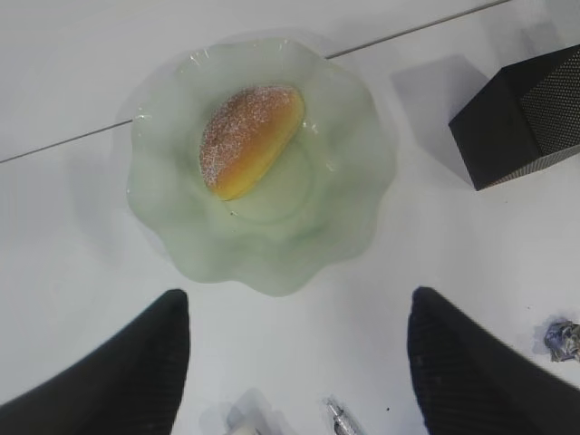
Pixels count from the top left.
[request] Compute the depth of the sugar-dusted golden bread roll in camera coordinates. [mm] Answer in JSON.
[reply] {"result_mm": 359}
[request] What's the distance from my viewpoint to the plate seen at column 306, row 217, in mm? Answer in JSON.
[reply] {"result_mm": 409}
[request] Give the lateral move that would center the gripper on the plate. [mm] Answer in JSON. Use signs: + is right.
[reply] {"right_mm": 11}
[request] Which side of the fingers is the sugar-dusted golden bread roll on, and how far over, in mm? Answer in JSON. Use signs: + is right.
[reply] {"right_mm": -36}
